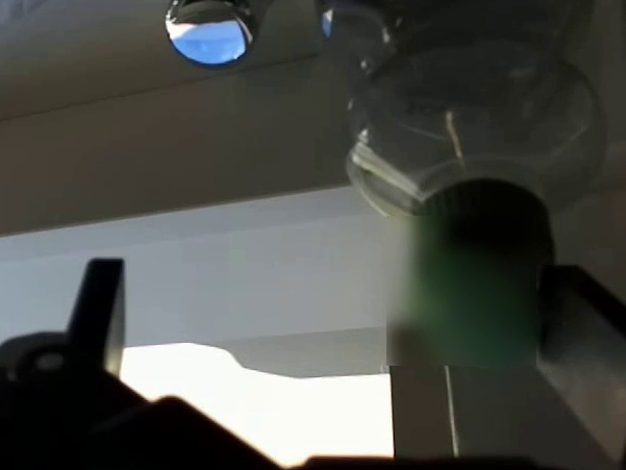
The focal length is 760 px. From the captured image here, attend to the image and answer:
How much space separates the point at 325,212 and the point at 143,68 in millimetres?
142

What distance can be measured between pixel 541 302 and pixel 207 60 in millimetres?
208

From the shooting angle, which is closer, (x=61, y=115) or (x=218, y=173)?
(x=218, y=173)

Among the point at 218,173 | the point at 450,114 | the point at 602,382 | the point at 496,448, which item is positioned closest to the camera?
the point at 602,382

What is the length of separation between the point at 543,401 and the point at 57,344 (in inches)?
7.65

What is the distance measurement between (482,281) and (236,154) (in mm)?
204

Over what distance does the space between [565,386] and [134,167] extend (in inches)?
9.90

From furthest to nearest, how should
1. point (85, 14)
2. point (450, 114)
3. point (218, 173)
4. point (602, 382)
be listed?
point (85, 14) → point (218, 173) → point (450, 114) → point (602, 382)

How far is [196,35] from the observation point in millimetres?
320

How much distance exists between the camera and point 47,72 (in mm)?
399

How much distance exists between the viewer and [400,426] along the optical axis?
366mm

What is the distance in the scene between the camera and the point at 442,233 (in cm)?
17.2

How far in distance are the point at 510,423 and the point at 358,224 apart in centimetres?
10.4

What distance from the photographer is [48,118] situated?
1.362 feet

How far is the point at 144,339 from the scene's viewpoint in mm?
402

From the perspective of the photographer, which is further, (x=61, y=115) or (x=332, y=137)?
(x=61, y=115)

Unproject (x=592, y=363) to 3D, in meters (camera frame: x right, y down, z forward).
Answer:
(0.049, 0.023, 0.150)

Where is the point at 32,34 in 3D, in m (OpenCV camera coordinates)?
(-0.147, -0.106, 0.383)

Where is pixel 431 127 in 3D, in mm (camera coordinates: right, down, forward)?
(28, -26, 191)

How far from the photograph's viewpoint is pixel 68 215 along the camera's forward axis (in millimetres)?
348

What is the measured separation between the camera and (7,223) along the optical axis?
0.353 m

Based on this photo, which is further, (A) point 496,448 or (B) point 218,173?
(B) point 218,173

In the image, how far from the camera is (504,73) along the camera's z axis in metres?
0.196
